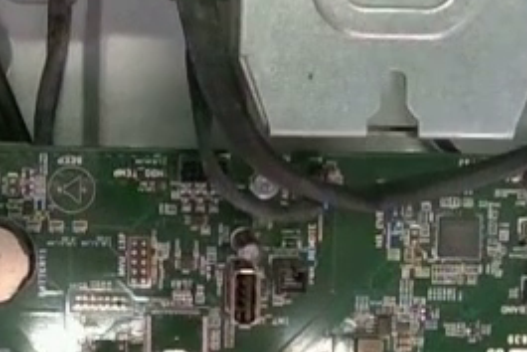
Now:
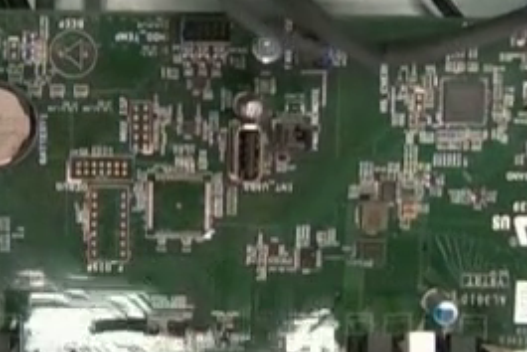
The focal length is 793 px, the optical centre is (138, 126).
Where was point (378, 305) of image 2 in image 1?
out of view
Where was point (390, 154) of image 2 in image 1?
[386, 288]
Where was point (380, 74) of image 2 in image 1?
[376, 212]
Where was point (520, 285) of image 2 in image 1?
out of view
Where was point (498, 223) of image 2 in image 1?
out of view
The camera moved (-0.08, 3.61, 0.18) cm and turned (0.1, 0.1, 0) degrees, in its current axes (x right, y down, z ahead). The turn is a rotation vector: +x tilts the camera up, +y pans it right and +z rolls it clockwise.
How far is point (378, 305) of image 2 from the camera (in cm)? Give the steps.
Match in image 1: out of view, so can't triangulate
Depth ≈ 20.9 cm
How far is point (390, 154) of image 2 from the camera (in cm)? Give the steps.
Match in image 1: (386, 288)
Lens distortion: small
With the camera's turn undone = (386, 288) rotated by (-0.1, -0.1, 0) degrees = (385, 289)
Shift in y = 289 - 154 = 135 px
Pixels from centre = 289 - 126 = 163 px
Depth = (focal length * move down - pixels from centre * move ahead) / shift = (793 * 3.61 - 163 * 0.18) / 135 = (2862.73 - 29.34) / 135 = 2833.39 / 135 = 21.0 cm
